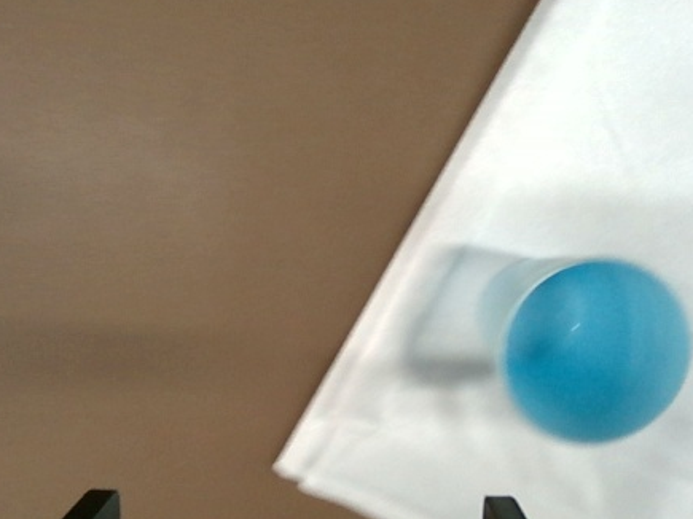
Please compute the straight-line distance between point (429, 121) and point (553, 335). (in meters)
0.125m.

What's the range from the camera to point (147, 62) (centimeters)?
31.4cm.

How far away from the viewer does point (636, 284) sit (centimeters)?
27.5cm.

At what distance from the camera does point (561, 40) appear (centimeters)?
31.4cm.

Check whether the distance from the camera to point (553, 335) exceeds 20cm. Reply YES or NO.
YES.

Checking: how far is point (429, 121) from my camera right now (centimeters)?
31.9cm.

